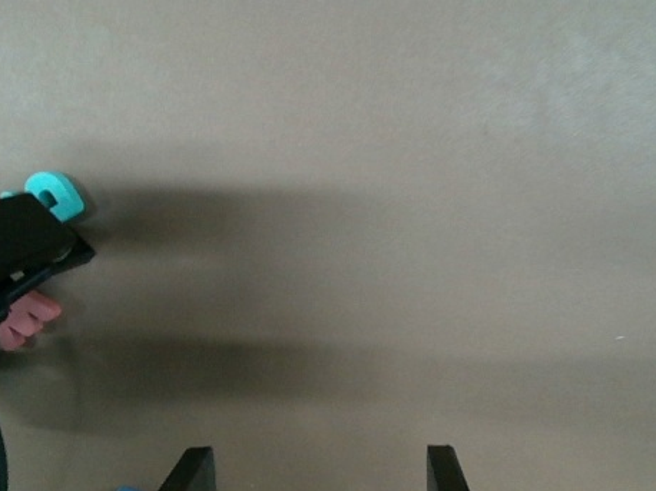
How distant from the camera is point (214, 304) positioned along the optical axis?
0.284 meters

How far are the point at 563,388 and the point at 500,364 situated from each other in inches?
1.37

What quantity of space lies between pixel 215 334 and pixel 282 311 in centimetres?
3.8

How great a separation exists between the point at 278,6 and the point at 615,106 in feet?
0.521

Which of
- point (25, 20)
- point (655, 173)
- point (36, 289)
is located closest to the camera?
point (655, 173)

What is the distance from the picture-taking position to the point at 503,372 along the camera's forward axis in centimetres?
27.3

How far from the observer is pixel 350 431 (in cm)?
28.8

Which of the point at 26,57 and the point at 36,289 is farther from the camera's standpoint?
the point at 36,289

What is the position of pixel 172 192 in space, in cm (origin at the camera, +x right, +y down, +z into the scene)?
(-7.5, -2.6, 27.6)

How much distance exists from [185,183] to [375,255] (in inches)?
3.89

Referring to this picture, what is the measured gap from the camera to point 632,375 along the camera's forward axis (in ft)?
0.874

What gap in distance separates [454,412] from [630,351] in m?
0.093

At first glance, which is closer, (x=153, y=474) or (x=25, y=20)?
(x=25, y=20)

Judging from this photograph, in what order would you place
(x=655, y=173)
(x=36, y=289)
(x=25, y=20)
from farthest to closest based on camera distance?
(x=36, y=289) → (x=25, y=20) → (x=655, y=173)

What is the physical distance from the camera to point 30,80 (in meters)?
0.273

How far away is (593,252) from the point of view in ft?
0.846

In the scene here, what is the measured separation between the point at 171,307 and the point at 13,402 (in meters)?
0.108

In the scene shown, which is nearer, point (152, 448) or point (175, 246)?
point (175, 246)

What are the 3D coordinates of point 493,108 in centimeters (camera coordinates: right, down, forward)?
(7.6, -6.3, 25.1)

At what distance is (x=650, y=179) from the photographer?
9.80 inches

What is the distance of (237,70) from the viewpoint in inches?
10.30

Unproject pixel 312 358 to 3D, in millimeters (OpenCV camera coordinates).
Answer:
(-8, 58, 283)

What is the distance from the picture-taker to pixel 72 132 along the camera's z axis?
0.276m
